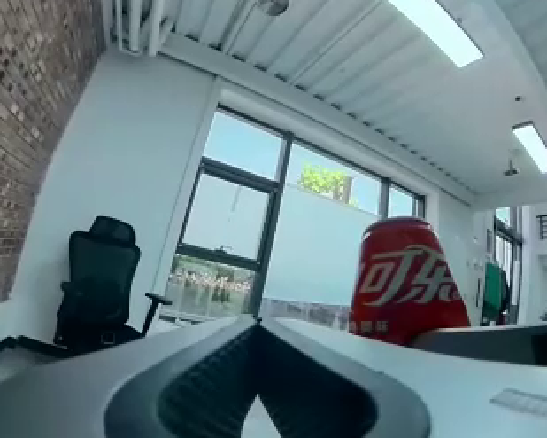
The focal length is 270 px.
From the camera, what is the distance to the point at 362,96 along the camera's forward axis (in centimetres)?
244.0

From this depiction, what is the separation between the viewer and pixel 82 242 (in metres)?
1.387

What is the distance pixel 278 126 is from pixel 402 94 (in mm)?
1292

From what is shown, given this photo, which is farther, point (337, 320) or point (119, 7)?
point (337, 320)

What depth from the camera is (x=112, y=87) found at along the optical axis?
5.829 feet

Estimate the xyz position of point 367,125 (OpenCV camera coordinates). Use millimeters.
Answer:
(1100, -1066, 2912)

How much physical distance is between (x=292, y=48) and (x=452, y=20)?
4.159 ft

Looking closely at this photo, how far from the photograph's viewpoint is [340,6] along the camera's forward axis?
1.494 m

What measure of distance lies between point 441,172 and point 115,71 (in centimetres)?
429.6

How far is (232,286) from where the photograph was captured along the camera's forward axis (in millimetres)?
2507

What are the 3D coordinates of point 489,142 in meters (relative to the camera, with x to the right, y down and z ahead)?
(2.571, -0.827, 2.653)

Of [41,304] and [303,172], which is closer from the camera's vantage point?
[41,304]

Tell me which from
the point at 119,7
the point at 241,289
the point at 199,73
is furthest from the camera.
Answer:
the point at 241,289

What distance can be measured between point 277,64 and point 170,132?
3.798 feet

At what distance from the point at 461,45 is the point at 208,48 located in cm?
199.1

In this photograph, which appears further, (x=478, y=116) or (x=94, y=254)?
(x=478, y=116)

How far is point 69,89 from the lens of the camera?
1403mm

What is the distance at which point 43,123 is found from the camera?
1224 millimetres

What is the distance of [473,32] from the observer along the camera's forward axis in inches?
55.16

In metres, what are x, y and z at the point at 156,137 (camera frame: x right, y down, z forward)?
(-0.934, -0.645, 1.952)

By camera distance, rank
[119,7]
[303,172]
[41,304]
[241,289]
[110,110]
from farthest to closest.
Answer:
1. [303,172]
2. [241,289]
3. [110,110]
4. [41,304]
5. [119,7]

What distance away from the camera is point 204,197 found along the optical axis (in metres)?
2.406

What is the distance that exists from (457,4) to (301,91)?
159.2cm
